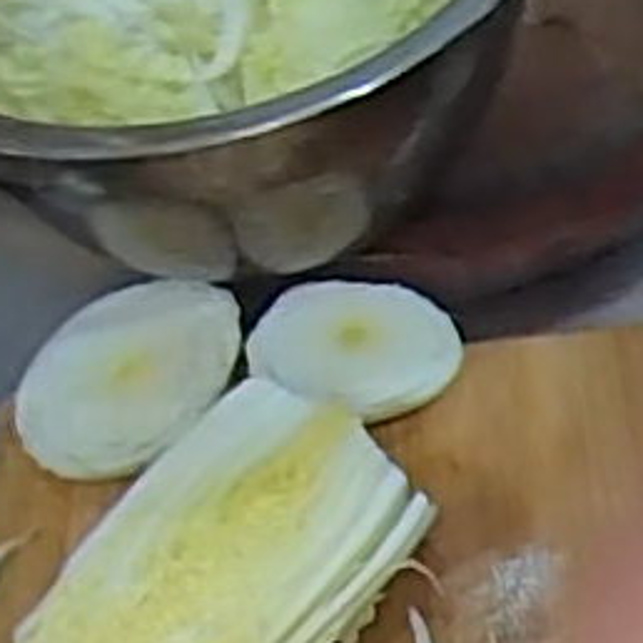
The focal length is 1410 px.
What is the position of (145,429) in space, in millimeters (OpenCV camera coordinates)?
(-67, 42, 561)

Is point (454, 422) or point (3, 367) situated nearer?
point (454, 422)

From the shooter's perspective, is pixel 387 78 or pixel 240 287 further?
pixel 240 287

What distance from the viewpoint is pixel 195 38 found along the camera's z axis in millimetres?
559

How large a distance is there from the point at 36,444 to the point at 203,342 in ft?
0.248

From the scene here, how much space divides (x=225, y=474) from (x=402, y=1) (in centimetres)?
19.0

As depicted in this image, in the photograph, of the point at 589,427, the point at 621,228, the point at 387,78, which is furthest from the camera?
the point at 621,228

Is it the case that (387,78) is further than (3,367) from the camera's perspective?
No

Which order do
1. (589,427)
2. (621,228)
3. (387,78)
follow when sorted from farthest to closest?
(621,228), (589,427), (387,78)

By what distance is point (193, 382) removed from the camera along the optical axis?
22.34 inches

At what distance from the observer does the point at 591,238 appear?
0.621 meters

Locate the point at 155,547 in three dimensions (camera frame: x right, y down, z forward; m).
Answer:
(-0.057, 0.079, 0.508)

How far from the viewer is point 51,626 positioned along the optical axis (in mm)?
500

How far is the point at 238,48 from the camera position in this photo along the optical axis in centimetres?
55.6

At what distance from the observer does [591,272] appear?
24.65 inches

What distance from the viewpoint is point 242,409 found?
0.532 m

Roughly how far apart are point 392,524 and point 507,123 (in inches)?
8.34

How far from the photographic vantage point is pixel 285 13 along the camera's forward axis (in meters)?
0.546

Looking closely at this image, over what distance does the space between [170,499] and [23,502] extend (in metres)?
0.086

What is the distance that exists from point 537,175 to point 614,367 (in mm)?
103

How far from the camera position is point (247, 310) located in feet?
1.943

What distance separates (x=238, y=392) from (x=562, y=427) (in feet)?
0.421

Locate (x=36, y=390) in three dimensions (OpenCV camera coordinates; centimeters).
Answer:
(-11.5, 2.8, 59.3)
